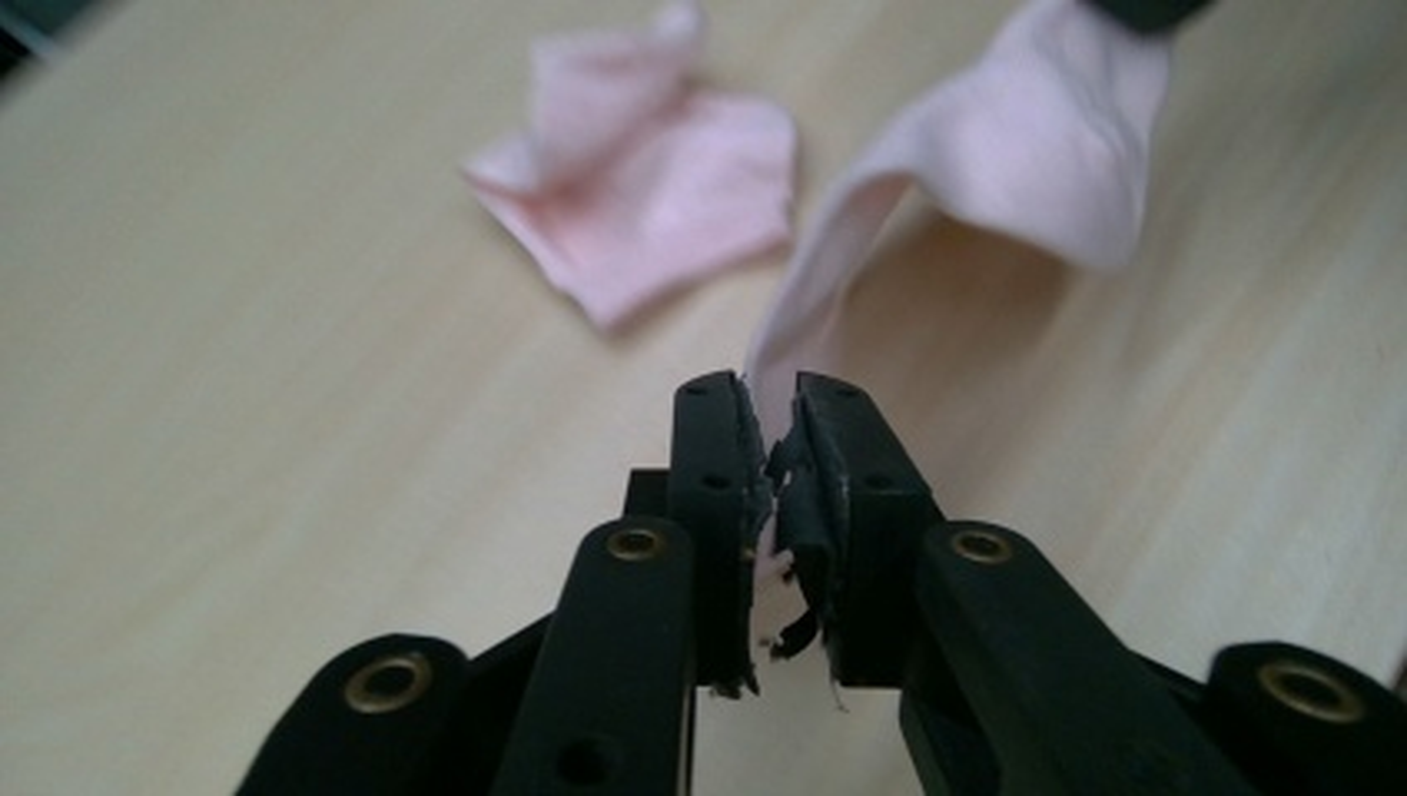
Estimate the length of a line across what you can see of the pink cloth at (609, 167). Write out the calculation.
Real span ≈ 8.7 cm
Endpoints: (503, 218), (755, 97)
Apparent span = √((755 − 503)² + (218 − 97)²) = 280 px
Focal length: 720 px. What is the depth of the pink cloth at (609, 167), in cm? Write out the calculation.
Distance from the camera = focal length × real span / apparent span = 720 × 8.7 / 280 = 22.4 cm
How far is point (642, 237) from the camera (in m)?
0.214
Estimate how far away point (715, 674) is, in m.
0.080
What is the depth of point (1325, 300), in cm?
16.5
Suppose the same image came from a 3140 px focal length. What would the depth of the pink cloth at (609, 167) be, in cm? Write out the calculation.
Distance from the camera = focal length × real span / apparent span = 3140 × 8.7 / 280 = 97.6 cm
